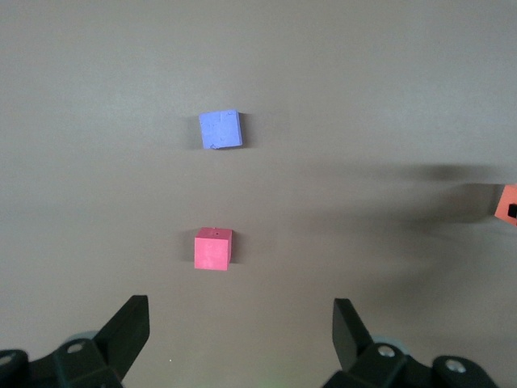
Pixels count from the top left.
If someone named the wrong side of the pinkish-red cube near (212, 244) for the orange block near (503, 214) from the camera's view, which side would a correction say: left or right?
right
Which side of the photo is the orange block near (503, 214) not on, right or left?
left
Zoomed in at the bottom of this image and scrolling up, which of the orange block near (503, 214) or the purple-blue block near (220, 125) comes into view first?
the orange block
